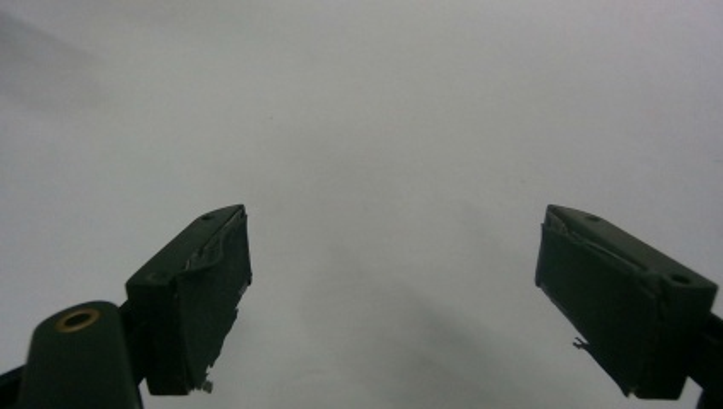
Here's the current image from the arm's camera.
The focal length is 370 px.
(1) camera distance: the spot at pixel x=176, y=264 less than the spot at pixel x=60, y=23?
Solution: Yes
(2) Depth reading at the spot at pixel x=648, y=63? Don't use digits.
Solution: Nine inches
(3) i need the depth for the spot at pixel x=430, y=116
Don't use digits.
Solution: Seven inches
(4) How much distance separates the camera from the spot at pixel x=89, y=357? Don't use digits.
Solution: Two inches
